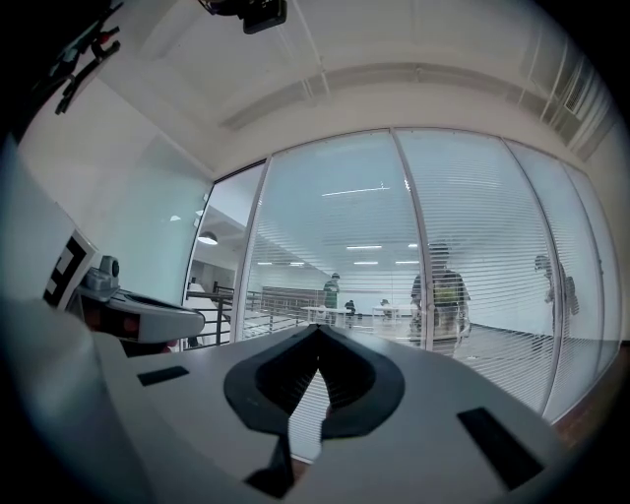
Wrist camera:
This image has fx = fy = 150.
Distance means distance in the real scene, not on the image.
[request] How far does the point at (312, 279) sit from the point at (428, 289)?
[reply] Roughly 551 mm.
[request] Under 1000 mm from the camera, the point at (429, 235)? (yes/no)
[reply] Yes
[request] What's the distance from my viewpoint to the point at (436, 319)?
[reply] I'd say 505 mm.
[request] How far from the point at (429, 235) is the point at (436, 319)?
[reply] 380 mm
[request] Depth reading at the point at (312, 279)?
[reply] Around 760 mm.
